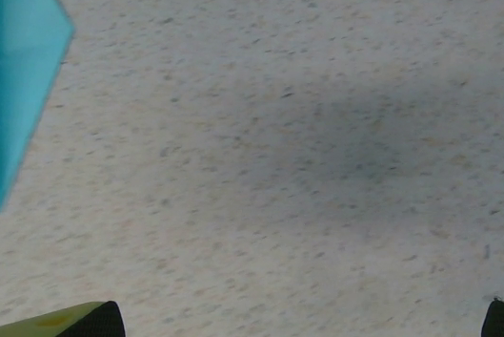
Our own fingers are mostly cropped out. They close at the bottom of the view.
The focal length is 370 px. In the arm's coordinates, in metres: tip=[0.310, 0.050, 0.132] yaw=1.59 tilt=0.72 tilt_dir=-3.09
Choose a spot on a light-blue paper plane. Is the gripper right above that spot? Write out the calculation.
Light-blue paper plane: at (31, 28)
Going straight down, the gripper lands at: (309, 299)
Offset right in the image ≈ -0.193 m
Offset up in the image ≈ 0.184 m
Image right, in the arm's axes = (cos(yaw), sin(yaw)) = (cos(1.59), sin(1.59)) = (-0.019, 1.000)
Image up, in the arm's axes = (-sin(yaw), cos(yaw)) = (-1.000, -0.019)
Move = offset right × image right + offset up × image up = -0.193 × (-0.019, 1.000) + 0.184 × (-1.000, -0.019) = (-0.180, -0.196) m
Goal = tip + move = (0.310, 0.050) + (-0.180, -0.196) = (0.130, -0.146) m
Distance to move = √((-0.180)² + (-0.196)²) = 0.266 m
Lined up (within 0.02 m)? 0.266 ≥ 0.02, so no
